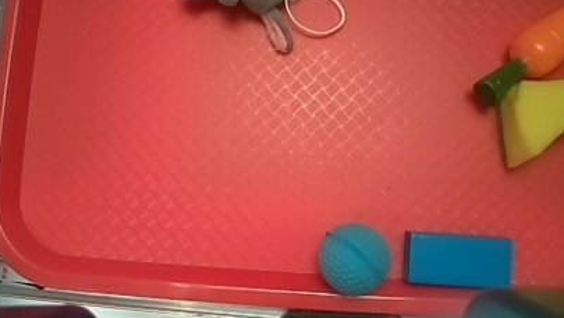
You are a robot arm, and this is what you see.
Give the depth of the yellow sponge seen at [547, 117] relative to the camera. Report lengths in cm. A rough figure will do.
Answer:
25 cm
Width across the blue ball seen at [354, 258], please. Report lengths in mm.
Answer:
38 mm
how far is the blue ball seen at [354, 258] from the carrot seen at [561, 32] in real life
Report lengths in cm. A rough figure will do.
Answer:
18 cm
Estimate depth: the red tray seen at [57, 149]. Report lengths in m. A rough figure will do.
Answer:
0.29 m
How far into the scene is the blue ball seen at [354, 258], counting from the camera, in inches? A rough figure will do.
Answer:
9 in
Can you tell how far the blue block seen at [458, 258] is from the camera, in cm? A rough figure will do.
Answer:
26 cm
